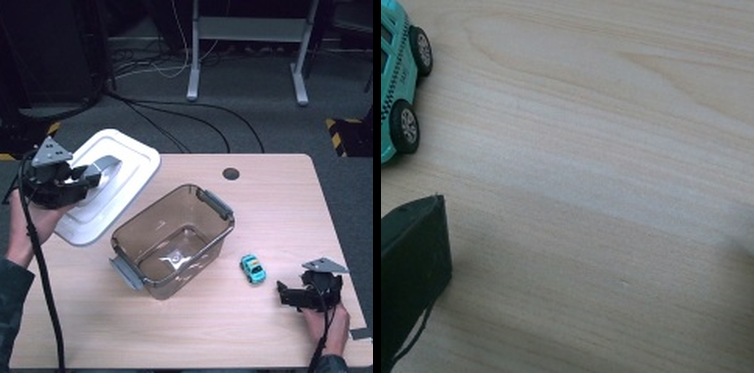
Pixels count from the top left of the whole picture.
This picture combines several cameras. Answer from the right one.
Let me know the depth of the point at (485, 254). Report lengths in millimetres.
102 mm.
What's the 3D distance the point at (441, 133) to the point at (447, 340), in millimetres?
69 mm.
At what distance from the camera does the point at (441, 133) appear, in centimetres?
12.3 cm.
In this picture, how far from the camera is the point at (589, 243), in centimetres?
10.2 cm.
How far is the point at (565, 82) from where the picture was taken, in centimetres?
13.2 cm.
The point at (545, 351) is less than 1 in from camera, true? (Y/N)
N.
